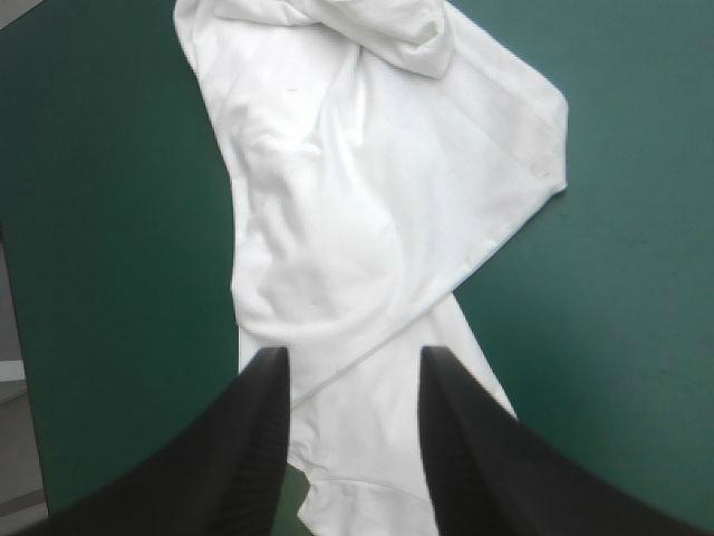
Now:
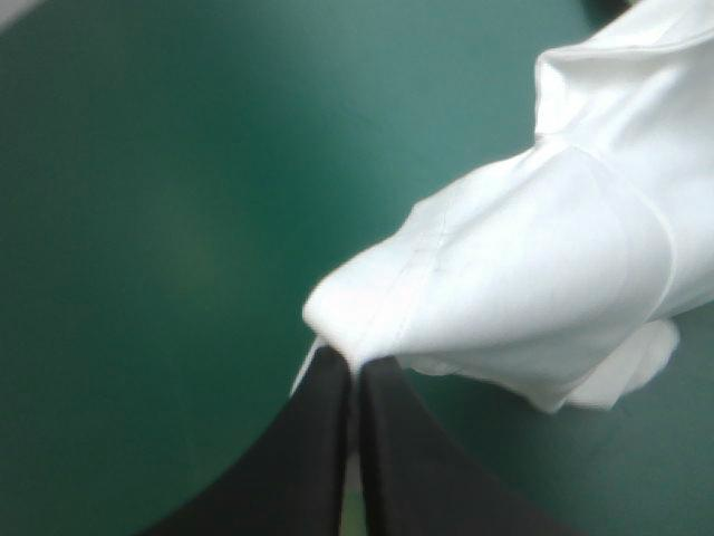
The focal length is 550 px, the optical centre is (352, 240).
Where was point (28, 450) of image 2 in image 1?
[96, 421]
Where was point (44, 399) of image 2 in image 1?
[113, 372]
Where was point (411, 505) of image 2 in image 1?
on the gripper
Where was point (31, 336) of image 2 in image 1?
[103, 307]
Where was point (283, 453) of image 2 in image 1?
on the gripper
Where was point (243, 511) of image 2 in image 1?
on the gripper
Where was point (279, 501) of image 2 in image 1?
on the gripper
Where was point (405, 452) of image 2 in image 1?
on the gripper
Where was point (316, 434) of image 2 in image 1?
on the gripper
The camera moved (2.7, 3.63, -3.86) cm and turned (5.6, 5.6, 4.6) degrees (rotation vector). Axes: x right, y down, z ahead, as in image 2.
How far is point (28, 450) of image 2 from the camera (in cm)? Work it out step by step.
In image 1: (96, 421)
Lens distortion: small
With the camera's turn undone = (96, 421) rotated by (-5.6, -5.6, -4.6) degrees = (34, 519)
Parallax in y = 519 - 450 = 69 px
Pixels from centre = 519 - 240 = 279 px
Depth = (focal length * move down - pixels from centre * move ahead) / parallax = (550 * 3.63 - 279 * (-3.86)) / 69 = (1996.5 - (-1076.94)) / 69 = 3073.44 / 69 = 44.5 cm
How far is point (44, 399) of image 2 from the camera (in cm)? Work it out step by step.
In image 1: (113, 372)
Lens distortion: small
With the camera's turn undone = (113, 372) rotated by (-5.6, -5.6, -4.6) degrees = (52, 461)
Parallax in y = 461 - 399 = 62 px
Pixels from centre = 461 - 240 = 221 px
Depth = (focal length * move down - pixels from centre * move ahead) / parallax = (550 * 3.63 - 221 * (-3.86)) / 62 = (1996.5 - (-853.06)) / 62 = 2849.56 / 62 = 46.0 cm
